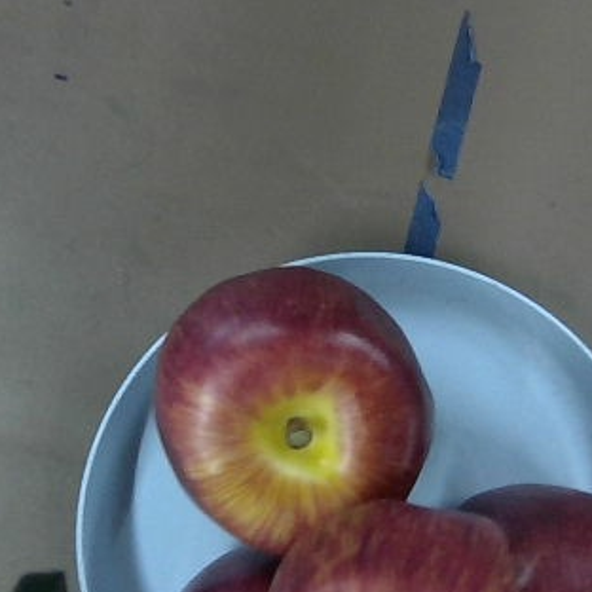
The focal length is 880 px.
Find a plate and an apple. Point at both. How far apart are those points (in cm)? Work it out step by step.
Plate: pixel (532, 412), depth ≈ 28.9 cm
Apple: pixel (291, 389), depth ≈ 22.1 cm
Offset across the image ≈ 8.2 cm
Depth offset = 28.9 - 22.1 = 6.8 cm
Distance = sqrt(offset across the image^2 + depth offset^2) = sqrt(8.2^2 + 6.8^2) = 10.7 cm
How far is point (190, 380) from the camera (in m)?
0.224
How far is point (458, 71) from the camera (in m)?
0.287
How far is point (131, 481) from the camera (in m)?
0.290
